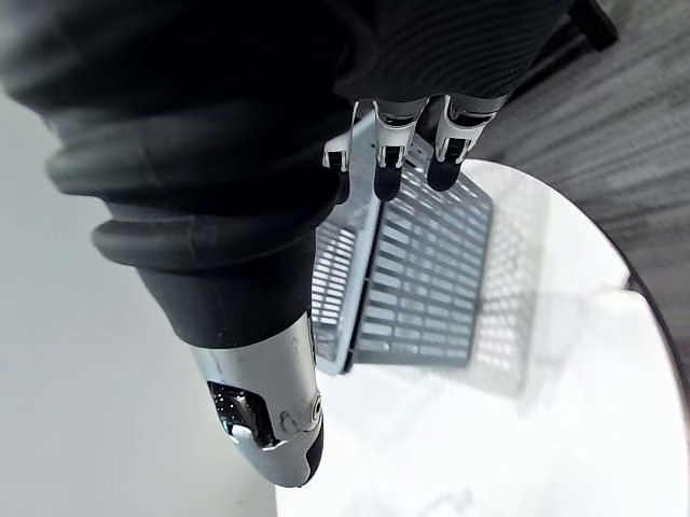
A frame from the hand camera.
Question: Please tell me the depth of the spot at pixel (191, 309) as seen from the camera. (Unit: centimetres) Format: JSON
Answer: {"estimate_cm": 7.1}

Question: If you stretched a string from the spot at pixel (191, 309) straight to the spot at pixel (134, 430), how long would it be (centimetres)? Format: JSON
Answer: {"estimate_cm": 84.5}

Question: What's the range from the camera to the spot at pixel (392, 87) (centimetres)? Format: JSON
Answer: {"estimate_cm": 7.7}

Question: What depth does the camera see the spot at pixel (99, 405) at (centimetres)? Format: JSON
Answer: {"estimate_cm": 70.1}

